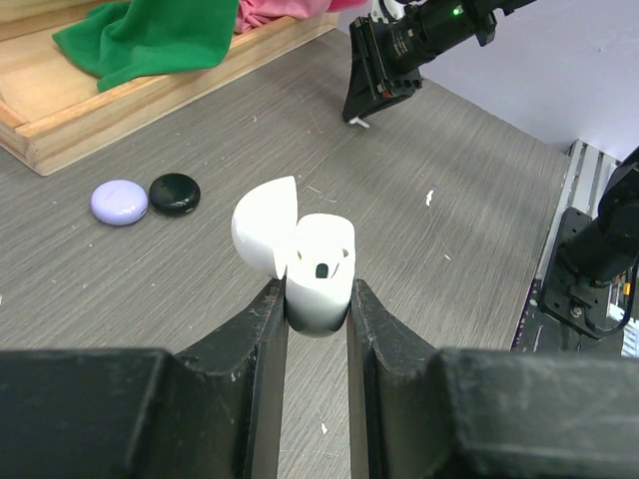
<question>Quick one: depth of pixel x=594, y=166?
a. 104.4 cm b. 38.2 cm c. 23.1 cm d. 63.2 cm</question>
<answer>d</answer>
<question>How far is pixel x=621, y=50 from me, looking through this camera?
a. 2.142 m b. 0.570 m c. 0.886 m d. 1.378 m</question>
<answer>b</answer>
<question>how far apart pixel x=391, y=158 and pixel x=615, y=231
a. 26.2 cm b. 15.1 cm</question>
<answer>a</answer>
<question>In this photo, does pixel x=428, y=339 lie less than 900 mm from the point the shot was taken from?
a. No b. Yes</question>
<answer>b</answer>
